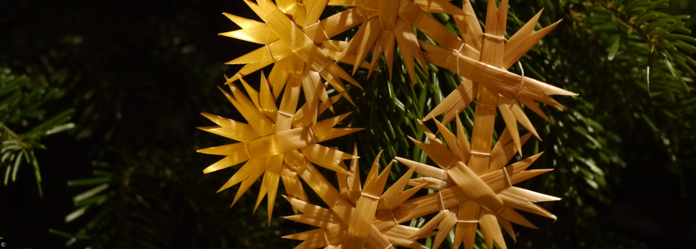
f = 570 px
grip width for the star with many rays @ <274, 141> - 0.050 m.
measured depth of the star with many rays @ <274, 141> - 0.170 m.
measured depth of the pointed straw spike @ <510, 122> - 0.160 m.
